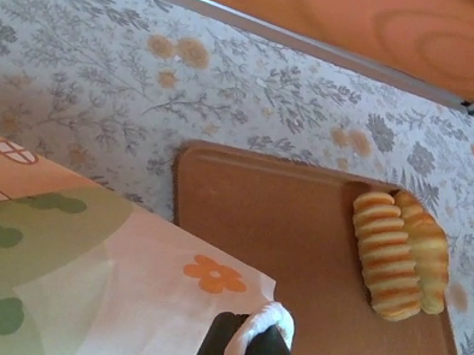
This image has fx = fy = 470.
the brown tray @ (x=278, y=213) left-right relation to gripper:
Right.
forward distance from the fingertips along the gripper's axis to the brown tray @ (x=278, y=213):
14.1 in.
